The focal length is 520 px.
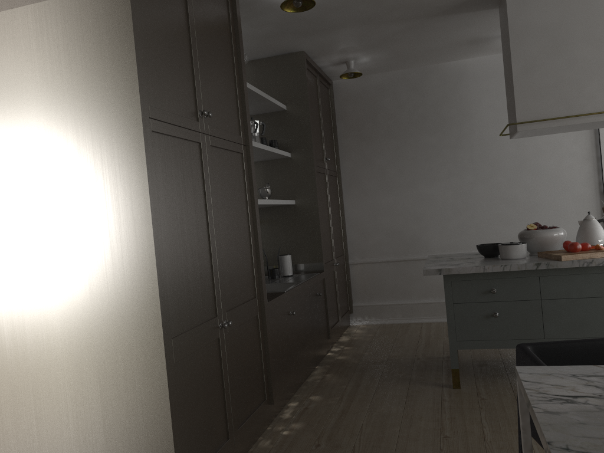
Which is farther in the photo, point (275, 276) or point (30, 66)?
point (275, 276)

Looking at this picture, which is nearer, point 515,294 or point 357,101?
point 515,294

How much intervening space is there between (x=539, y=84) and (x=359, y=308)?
2682mm

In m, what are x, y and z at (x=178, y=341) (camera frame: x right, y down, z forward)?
(-0.45, 0.42, 1.92)

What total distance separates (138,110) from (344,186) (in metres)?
3.44

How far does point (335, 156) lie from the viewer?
16.4ft

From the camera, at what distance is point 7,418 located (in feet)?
6.49

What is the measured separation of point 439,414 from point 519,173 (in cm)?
272

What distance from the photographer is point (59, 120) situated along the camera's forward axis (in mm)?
1861

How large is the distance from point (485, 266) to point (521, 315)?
1.18 ft

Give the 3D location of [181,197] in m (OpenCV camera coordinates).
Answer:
(-0.47, -0.11, 2.05)

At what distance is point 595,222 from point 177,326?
257 centimetres

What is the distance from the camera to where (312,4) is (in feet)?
9.60

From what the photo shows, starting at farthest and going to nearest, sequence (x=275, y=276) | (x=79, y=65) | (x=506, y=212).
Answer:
(x=506, y=212)
(x=275, y=276)
(x=79, y=65)

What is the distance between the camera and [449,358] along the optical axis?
3672mm

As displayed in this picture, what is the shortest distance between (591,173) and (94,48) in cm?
419

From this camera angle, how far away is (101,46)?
1802 millimetres

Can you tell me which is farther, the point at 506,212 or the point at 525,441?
the point at 506,212

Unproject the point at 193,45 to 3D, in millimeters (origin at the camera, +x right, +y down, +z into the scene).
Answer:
(-467, -779, 2245)

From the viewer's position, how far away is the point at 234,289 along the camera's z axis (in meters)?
2.47

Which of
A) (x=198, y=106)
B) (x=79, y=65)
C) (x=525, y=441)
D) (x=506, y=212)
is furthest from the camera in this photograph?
(x=506, y=212)

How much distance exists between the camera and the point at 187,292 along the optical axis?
204cm

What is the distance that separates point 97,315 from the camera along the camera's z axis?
6.08 feet
